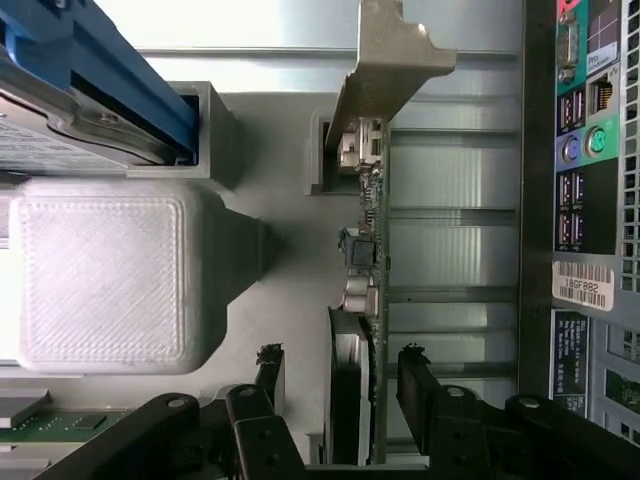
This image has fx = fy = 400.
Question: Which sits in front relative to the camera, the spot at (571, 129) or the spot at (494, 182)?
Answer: The spot at (571, 129).

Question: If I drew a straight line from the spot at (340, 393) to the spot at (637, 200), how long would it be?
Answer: About 12.4 centimeters.

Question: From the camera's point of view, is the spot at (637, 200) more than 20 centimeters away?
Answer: No.

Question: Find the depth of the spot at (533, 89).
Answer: About 18.1 centimeters.

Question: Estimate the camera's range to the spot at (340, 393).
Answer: About 12.2 centimeters.

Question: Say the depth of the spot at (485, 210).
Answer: About 20.0 centimeters.

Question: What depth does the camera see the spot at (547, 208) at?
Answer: About 18.3 centimeters.

